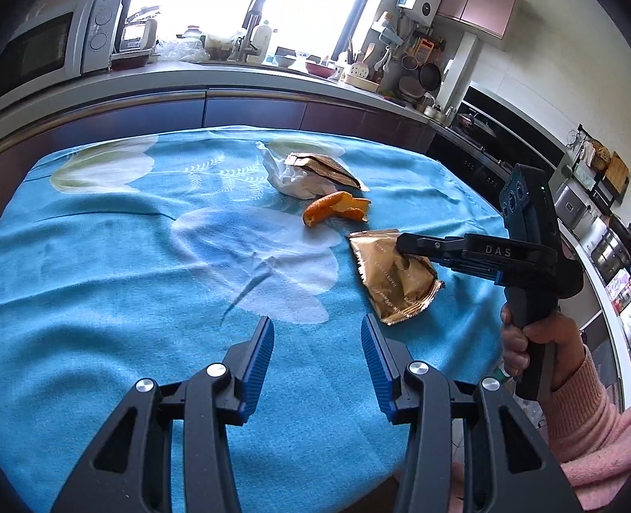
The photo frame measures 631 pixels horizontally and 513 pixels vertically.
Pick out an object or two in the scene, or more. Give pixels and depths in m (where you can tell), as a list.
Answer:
- microwave (42, 51)
- gold foil wrapper (396, 275): 0.216 m
- crumpled white tissue (286, 176): 0.250 m
- blue tablecloth (111, 259): 0.144 m
- kitchen counter (233, 82): 0.496 m
- orange peel (335, 208): 0.256 m

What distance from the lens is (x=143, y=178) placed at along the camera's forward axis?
0.716 feet

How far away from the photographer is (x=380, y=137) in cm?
112.6

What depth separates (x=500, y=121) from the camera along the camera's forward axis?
127.3cm

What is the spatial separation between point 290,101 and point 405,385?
0.785m

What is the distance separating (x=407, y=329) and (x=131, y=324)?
0.202 meters

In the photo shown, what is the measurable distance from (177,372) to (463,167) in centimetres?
170.8

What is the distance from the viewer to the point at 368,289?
203 mm

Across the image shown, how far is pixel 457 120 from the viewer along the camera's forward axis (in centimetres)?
138.3

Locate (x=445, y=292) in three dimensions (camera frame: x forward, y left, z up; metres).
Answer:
(0.239, -0.138, -0.038)

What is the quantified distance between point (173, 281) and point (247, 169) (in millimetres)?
184

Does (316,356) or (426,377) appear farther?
(316,356)

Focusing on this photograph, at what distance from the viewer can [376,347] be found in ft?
0.304

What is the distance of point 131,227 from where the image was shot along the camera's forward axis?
171 mm

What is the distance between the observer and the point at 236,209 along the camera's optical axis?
0.228 metres

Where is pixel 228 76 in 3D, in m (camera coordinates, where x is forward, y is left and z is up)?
(0.477, 0.214, 0.445)

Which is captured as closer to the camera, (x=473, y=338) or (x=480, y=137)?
(x=473, y=338)

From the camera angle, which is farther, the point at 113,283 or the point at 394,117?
the point at 394,117
